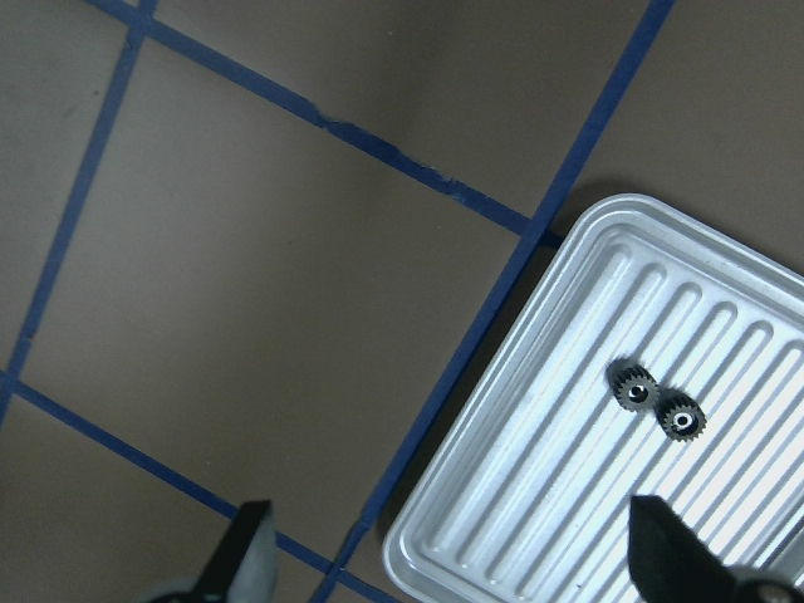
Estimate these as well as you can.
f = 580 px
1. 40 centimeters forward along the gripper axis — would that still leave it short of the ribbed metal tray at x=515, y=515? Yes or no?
no
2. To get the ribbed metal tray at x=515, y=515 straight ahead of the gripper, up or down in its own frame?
down
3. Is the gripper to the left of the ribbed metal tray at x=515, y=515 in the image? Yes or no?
yes
